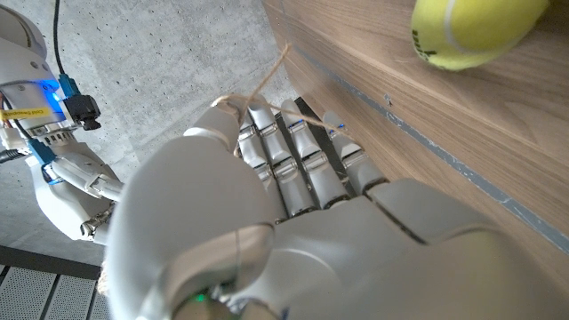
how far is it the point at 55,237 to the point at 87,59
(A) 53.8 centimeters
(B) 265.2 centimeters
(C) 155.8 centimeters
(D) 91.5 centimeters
(D) 91.5 centimeters
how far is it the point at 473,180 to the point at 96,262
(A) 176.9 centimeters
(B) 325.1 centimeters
(A) 176.9 centimeters
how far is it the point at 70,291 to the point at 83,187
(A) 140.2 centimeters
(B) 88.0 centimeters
(A) 140.2 centimeters
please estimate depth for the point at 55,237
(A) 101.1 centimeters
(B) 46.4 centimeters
(A) 101.1 centimeters
